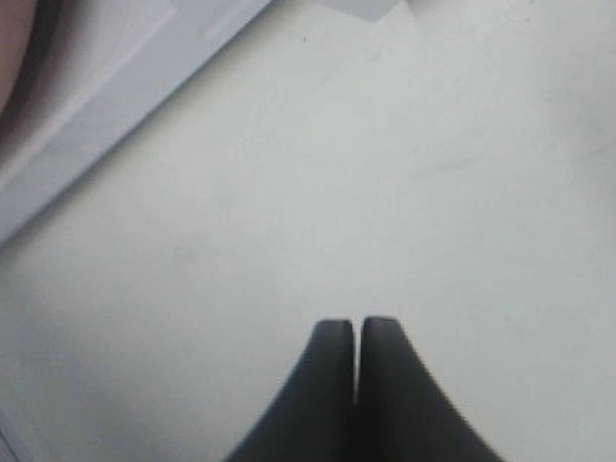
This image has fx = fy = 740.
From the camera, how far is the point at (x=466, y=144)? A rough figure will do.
Approximately 0.22 metres.
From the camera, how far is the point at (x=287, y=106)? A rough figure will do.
Approximately 0.27 metres.
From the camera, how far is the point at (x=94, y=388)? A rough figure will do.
Approximately 0.35 metres.
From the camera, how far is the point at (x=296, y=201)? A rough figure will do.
Approximately 0.27 metres.
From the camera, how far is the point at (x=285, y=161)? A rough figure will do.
Approximately 0.27 metres.
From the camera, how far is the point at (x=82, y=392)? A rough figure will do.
Approximately 0.36 metres.
